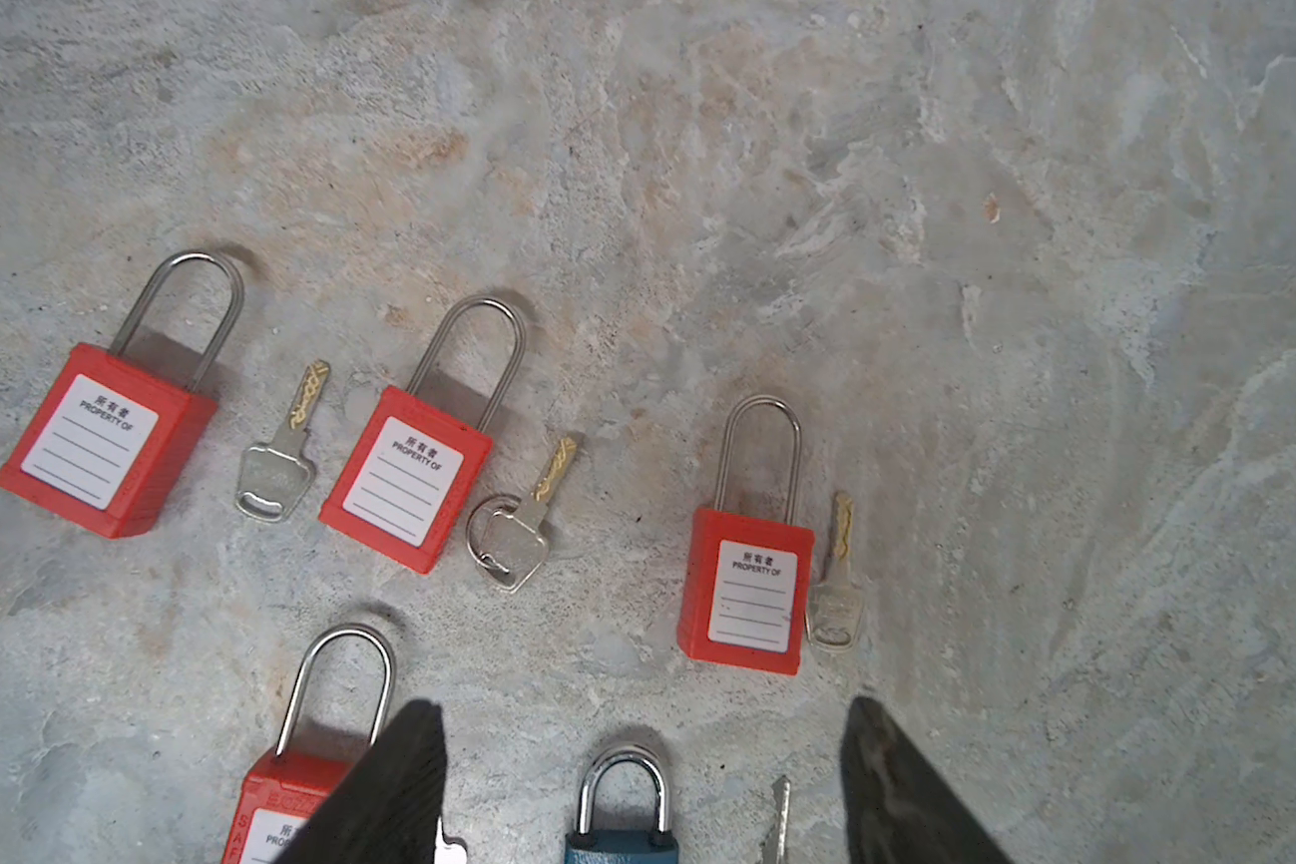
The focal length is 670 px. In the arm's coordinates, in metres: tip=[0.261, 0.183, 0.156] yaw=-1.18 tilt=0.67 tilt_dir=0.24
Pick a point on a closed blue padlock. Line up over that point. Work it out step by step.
Closed blue padlock: at (622, 853)
Going straight down, the gripper lands at: (568, 598)
Error right in the image ≈ 0.017 m
Error up in the image ≈ -0.072 m
Image right, in the arm's axes = (cos(yaw), sin(yaw)) = (cos(-1.18), sin(-1.18)) = (0.381, -0.925)
Image up, in the arm's axes = (-sin(yaw), cos(yaw)) = (0.925, 0.381)
Move = error right × image right + error up × image up = 0.017 × (0.381, -0.925) + (-0.072) × (0.925, 0.381) = (-0.060, -0.043) m
Target = tip + move = (0.261, 0.183) + (-0.060, -0.043) = (0.201, 0.140) m
Distance to move = √((-0.060)² + (-0.043)²) = 0.074 m
Lined up already (within 0.02 m)? 0.074 ≥ 0.02, so no
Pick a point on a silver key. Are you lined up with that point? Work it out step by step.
Silver key: at (774, 853)
Going straight down, the gripper lands at: (568, 598)
Error right in the image ≈ 0.072 m
Error up in the image ≈ -0.082 m
Image right, in the arm's axes = (cos(yaw), sin(yaw)) = (cos(-1.18), sin(-1.18)) = (0.381, -0.925)
Image up, in the arm's axes = (-sin(yaw), cos(yaw)) = (0.925, 0.381)
Move = error right × image right + error up × image up = 0.072 × (0.381, -0.925) + (-0.082) × (0.925, 0.381) = (-0.048, -0.098) m
Target = tip + move = (0.261, 0.183) + (-0.048, -0.098) = (0.213, 0.085) m
Distance to move = √((-0.048)² + (-0.098)²) = 0.109 m
Lined up (within 0.02 m)? 0.109 ≥ 0.02, so no
